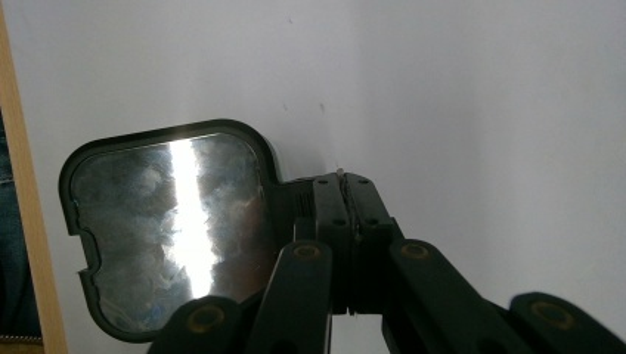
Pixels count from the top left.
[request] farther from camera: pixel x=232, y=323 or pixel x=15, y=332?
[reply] pixel x=15, y=332
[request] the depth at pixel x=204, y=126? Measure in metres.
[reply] 0.110 meters
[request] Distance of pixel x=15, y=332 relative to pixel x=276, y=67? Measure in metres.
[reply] 0.287 meters
